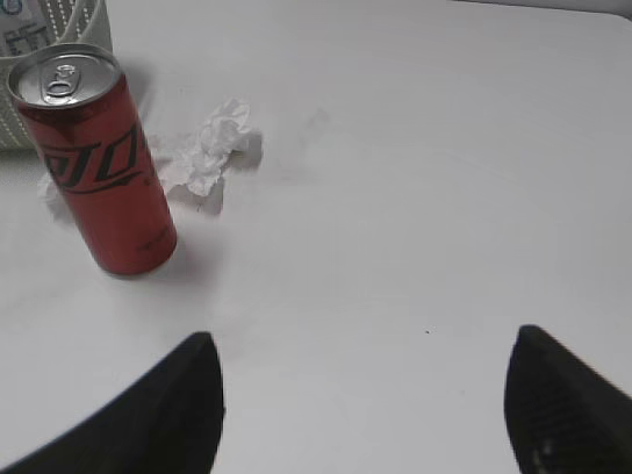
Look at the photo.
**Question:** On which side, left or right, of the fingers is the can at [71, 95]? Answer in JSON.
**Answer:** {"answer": "left"}

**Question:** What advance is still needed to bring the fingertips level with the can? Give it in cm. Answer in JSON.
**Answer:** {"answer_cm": 19.4}

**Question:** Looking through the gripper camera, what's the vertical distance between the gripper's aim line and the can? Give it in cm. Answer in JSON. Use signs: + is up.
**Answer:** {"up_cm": 2.9}

